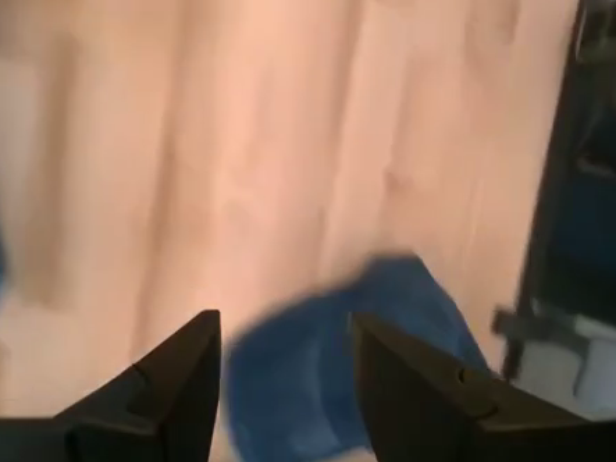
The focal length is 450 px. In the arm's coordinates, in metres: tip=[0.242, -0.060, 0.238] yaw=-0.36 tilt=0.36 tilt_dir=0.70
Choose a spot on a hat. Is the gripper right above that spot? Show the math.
Hat: pixel (333, 369)
Spot straight below the gripper: (202, 266)
Error right in the picture ≈ 0.092 m
Error up in the picture ≈ -0.074 m
Picture right, in the arm's axes = (cos(yaw), sin(yaw)) = (cos(-0.36), sin(-0.36)) = (0.936, -0.352)
Picture up, in the arm's axes = (-sin(yaw), cos(yaw)) = (0.352, 0.936)
Move = error right * picture right + error up * picture up = 0.092 * (0.936, -0.352) + (-0.074) * (0.352, 0.936) = (0.060, -0.102) m
Goal = tip + move = (0.242, -0.060) + (0.060, -0.102) = (0.302, -0.162) m
Length of the move = sqrt(0.060^2 + (-0.102)^2) = 0.118 m
Lined up (within 0.02 m)? 0.118 >= 0.02, so no
